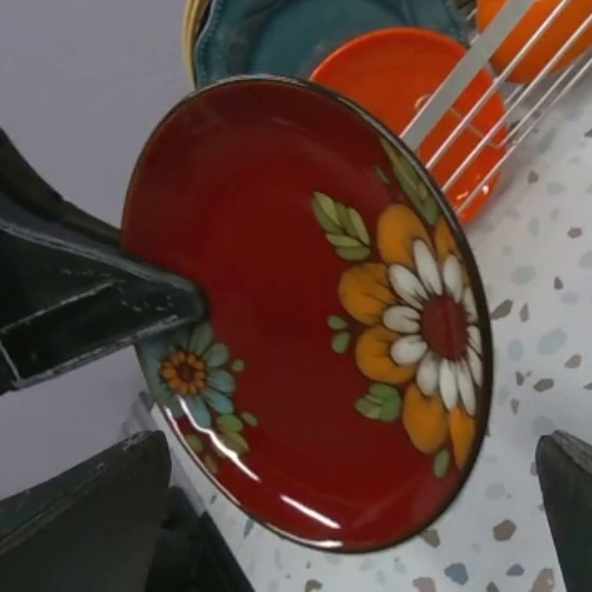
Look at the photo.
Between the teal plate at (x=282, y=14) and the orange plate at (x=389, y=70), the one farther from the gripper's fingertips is the teal plate.
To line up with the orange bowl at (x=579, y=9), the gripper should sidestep right.
